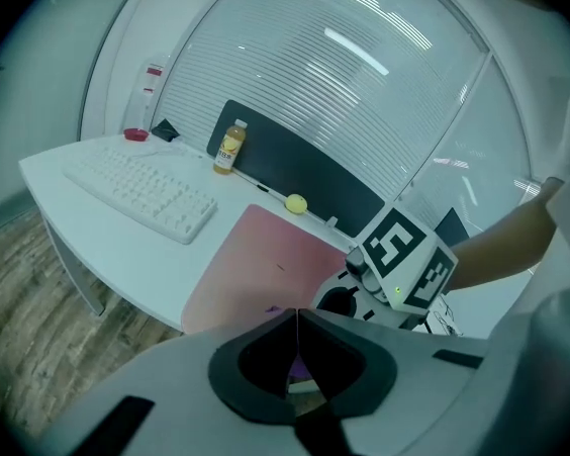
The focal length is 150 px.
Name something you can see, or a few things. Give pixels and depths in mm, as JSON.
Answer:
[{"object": "juice bottle", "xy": [229, 145], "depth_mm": 476}]

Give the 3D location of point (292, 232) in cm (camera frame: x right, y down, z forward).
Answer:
(2.3, 1.2, 46.1)

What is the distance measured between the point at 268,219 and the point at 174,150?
472mm

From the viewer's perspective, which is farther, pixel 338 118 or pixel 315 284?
pixel 338 118

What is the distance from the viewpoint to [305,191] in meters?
0.634

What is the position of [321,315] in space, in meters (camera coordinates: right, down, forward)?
(0.024, 0.058, 0.090)

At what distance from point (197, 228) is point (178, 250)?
55 millimetres

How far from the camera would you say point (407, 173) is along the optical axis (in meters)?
0.579

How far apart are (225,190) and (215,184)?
1.53 inches

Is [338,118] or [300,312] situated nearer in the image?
[300,312]

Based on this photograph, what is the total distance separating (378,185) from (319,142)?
1.097 ft

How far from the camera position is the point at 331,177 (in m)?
0.594

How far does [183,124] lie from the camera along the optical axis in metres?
0.546

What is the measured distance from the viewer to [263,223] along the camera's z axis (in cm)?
41.3

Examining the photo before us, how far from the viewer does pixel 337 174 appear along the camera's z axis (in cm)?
58.5

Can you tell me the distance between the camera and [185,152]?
529mm

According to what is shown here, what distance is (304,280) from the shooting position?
315 millimetres

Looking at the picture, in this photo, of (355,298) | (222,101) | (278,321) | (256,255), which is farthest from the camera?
(222,101)
